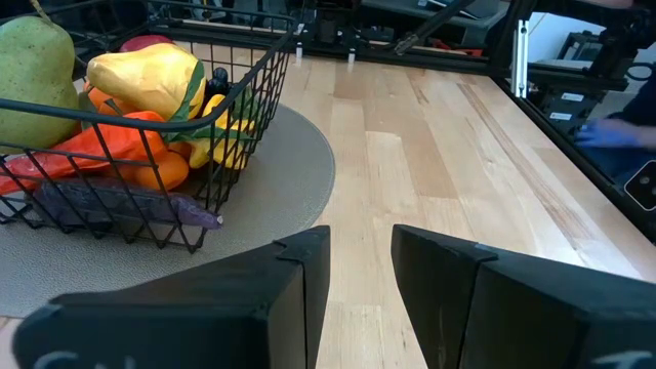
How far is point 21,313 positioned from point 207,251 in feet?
0.41

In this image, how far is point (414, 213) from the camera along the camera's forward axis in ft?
1.17

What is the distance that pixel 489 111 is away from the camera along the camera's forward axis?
22.48 inches

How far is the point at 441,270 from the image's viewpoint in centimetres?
7.5

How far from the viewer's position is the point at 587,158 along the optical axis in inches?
18.06

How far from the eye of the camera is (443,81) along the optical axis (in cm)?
66.0

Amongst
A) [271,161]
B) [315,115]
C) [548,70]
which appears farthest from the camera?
[548,70]

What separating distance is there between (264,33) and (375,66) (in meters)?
0.26

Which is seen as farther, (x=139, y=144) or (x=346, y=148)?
(x=346, y=148)

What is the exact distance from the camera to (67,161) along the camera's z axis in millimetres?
247

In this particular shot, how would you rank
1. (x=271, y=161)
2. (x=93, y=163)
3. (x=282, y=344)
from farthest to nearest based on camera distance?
(x=271, y=161)
(x=93, y=163)
(x=282, y=344)

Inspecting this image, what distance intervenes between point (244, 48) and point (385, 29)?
45.1cm

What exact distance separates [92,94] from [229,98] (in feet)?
0.61

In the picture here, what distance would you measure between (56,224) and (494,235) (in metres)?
0.41

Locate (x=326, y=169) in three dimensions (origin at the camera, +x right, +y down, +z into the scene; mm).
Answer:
(-5, -22, 401)

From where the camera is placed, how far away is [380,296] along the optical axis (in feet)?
0.91

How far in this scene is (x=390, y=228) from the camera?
33.3 centimetres

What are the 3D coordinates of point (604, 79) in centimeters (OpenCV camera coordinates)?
(59.6, -23.6, 71.5)

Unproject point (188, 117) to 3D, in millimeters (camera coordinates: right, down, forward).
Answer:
(-116, -57, 268)

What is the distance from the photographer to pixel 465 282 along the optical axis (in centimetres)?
6.5

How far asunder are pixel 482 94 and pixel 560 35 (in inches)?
115.72

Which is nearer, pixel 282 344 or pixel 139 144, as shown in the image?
pixel 282 344
